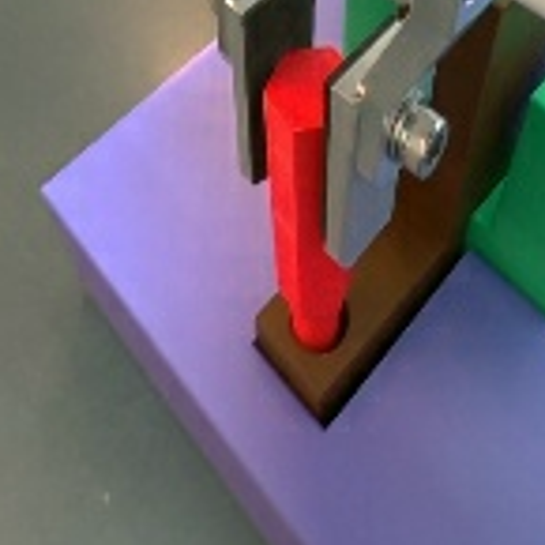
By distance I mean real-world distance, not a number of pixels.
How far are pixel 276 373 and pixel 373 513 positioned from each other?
45mm

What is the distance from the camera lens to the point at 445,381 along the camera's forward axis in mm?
186

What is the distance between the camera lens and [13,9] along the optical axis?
368 millimetres

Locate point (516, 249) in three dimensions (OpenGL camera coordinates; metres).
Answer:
(0.080, 0.005, -0.190)

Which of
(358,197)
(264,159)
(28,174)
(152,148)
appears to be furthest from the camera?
(28,174)

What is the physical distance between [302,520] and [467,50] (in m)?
0.108

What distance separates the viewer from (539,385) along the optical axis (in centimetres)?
18.4

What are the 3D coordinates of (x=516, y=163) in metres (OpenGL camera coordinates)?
(0.073, 0.024, -0.175)

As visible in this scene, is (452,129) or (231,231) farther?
(231,231)

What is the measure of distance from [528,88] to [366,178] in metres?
0.081

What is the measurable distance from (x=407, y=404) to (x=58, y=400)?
5.94 inches

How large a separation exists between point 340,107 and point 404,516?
9.4 cm

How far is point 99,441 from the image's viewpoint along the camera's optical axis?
24.1cm

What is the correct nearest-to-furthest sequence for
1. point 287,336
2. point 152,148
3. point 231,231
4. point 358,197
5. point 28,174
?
point 358,197, point 287,336, point 231,231, point 152,148, point 28,174

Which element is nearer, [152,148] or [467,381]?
[467,381]

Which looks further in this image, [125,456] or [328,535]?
[125,456]

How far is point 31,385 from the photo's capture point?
254 mm

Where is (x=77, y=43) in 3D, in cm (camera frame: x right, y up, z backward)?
(-11.5, 10.1, -35.1)

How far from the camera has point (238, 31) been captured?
13.3 centimetres

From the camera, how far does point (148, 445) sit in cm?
23.9

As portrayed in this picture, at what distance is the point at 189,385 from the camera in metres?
0.191

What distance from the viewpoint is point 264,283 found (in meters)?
0.206

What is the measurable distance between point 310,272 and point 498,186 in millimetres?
84
